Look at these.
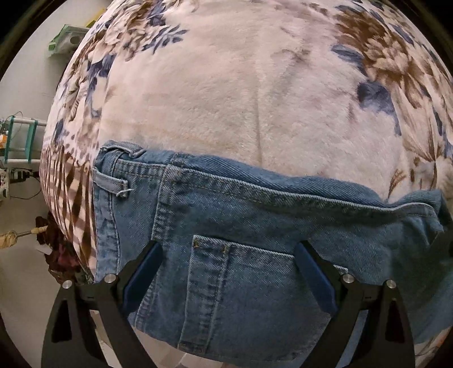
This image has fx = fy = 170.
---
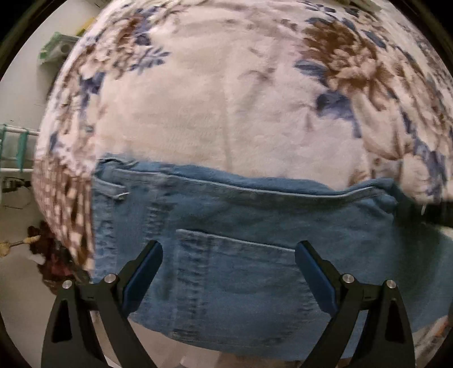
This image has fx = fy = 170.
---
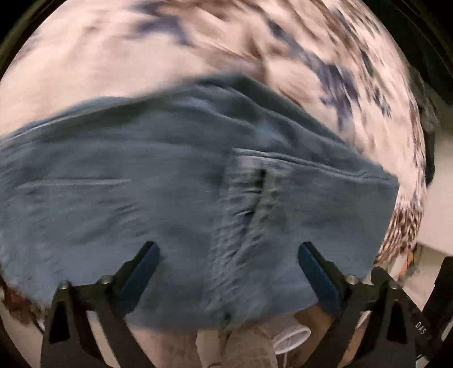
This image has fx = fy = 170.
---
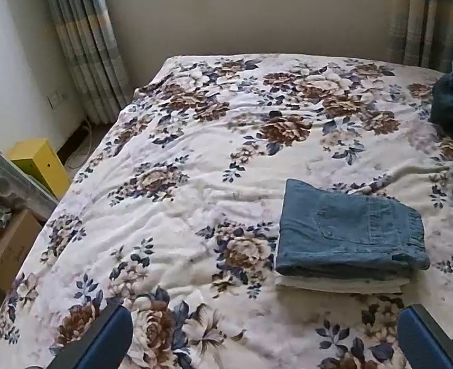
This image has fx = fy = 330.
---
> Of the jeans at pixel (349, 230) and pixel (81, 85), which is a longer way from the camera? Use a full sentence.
Comparing how far the jeans at pixel (349, 230) and pixel (81, 85) are from the camera, the farther is pixel (81, 85).
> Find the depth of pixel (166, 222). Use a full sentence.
Pixel (166, 222) sits 784 millimeters from the camera.
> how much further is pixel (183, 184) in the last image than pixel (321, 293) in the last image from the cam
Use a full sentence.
From the camera, pixel (183, 184) in the last image is more distant than pixel (321, 293) in the last image by 322 millimeters.
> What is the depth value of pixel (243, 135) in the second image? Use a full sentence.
From the lens, pixel (243, 135) in the second image is about 160 millimeters away.
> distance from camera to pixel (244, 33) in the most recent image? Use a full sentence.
From where the picture was taken, pixel (244, 33) in the most recent image is about 1902 millimeters away.
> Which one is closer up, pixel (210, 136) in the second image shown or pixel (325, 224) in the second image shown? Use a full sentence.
Between pixel (210, 136) in the second image shown and pixel (325, 224) in the second image shown, the one closer to the camera is pixel (325, 224) in the second image shown.
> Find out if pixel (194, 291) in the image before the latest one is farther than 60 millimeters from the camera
Yes.
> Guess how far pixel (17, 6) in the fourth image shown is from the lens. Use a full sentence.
In camera coordinates, pixel (17, 6) in the fourth image shown has a depth of 1626 millimeters.
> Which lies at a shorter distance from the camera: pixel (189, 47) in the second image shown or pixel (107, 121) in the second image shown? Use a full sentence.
Comparing how far pixel (189, 47) in the second image shown and pixel (107, 121) in the second image shown are from the camera, the nearer is pixel (189, 47) in the second image shown.
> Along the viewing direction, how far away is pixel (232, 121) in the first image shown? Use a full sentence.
The camera depth at pixel (232, 121) in the first image shown is 135 millimeters.
